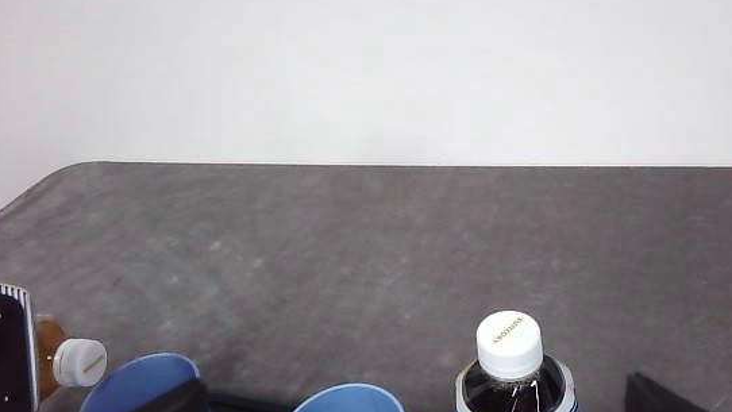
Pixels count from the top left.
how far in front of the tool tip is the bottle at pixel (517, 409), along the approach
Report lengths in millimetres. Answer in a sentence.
The bottle at pixel (517, 409) lies ahead of the gripper tips, along the gripper axis, by 136 mm.
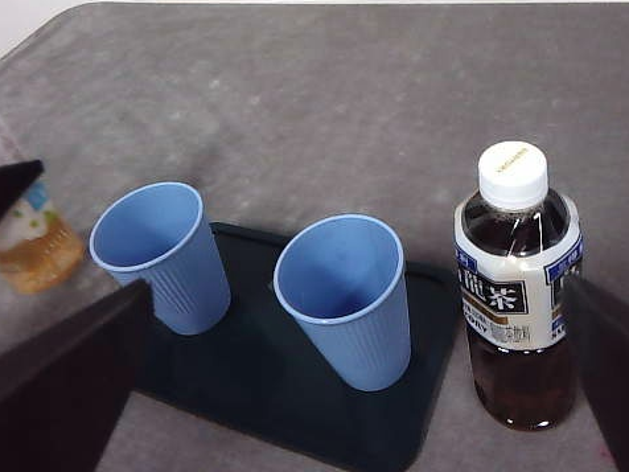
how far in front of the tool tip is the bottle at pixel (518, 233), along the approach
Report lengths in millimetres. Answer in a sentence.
The bottle at pixel (518, 233) lies ahead of the gripper tips, along the gripper axis, by 139 mm.
